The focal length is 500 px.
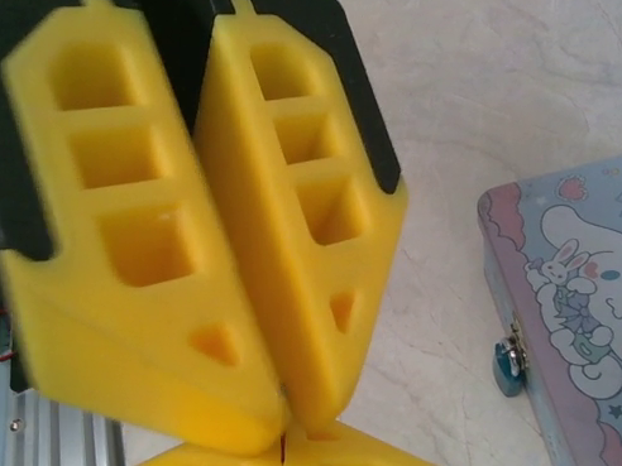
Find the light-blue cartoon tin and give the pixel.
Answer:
(609, 451)

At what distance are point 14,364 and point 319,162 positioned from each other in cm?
44.2

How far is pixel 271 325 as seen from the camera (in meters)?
0.082

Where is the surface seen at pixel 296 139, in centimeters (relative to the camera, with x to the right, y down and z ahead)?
(-0.2, -1.5, 8.2)

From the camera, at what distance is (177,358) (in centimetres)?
5.9

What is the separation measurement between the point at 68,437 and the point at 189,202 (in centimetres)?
37.4

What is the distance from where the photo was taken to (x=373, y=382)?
327 mm

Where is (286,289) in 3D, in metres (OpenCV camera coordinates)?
(-0.004, 0.009, 0.075)

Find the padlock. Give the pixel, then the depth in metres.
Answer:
(505,365), 0.284 metres

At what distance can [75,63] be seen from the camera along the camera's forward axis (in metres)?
0.066

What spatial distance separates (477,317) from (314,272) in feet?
0.950

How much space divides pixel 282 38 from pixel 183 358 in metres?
0.055

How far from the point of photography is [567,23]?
483 mm

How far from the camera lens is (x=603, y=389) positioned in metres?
0.222

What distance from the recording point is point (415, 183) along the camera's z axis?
0.418 m

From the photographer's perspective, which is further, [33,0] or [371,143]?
[371,143]

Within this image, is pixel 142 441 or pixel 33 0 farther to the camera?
pixel 142 441

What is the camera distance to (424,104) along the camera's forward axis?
1.548ft

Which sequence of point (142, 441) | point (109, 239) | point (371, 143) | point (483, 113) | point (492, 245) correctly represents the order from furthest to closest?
point (483, 113)
point (142, 441)
point (492, 245)
point (371, 143)
point (109, 239)
